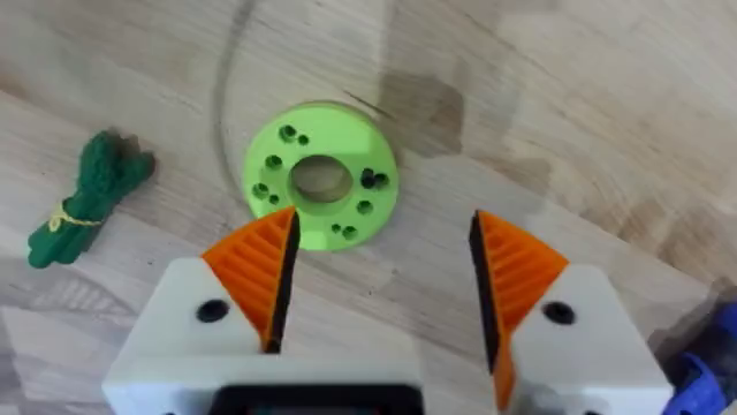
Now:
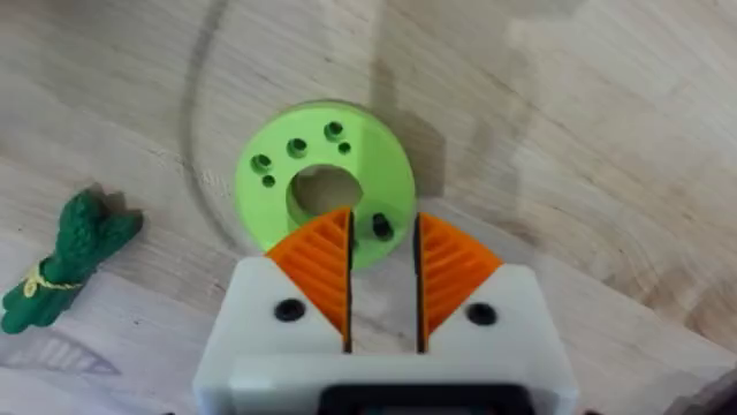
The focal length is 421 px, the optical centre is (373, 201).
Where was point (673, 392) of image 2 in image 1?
[650, 325]
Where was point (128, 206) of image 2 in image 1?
[142, 149]
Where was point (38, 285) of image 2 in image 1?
[62, 220]
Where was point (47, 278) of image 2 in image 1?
[70, 213]
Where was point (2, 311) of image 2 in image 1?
[28, 250]
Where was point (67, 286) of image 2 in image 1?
[88, 222]
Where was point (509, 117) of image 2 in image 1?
[486, 55]
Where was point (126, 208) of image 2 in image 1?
[140, 150]
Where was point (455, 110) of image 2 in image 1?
[437, 49]
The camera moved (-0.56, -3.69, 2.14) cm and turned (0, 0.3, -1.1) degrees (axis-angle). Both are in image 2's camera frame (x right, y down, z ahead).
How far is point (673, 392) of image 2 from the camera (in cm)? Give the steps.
Match in image 1: (650, 325)
Lens distortion: small
With the camera's turn undone = (650, 325) rotated by (0, -0.3, 1.1) degrees = (644, 330)
Parallax in y = 330 - 392 = -62 px
Pixels from centre = 330 - 201 = 129 px
Depth = (focal length × move down - pixels from centre × move ahead) / parallax = (421 × (-3.69) - 129 × 2.14) / (-62) = (-1553.49 - 276.06) / (-62) = -1829.55 / (-62) = 29.5 cm
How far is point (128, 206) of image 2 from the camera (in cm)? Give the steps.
Match in image 1: (142, 149)
Lens distortion: small
With the camera's turn undone = (142, 149) rotated by (0, -0.3, 1.1) degrees = (140, 144)
Parallax in y = 144 - 206 = -62 px
Pixels from centre = 144 - 201 = -57 px
Depth = (focal length × move down - pixels from centre × move ahead) / parallax = (421 × (-3.69) - (-57) × 2.14) / (-62) = (-1553.49 - (-121.98)) / (-62) = -1431.51 / (-62) = 23.1 cm
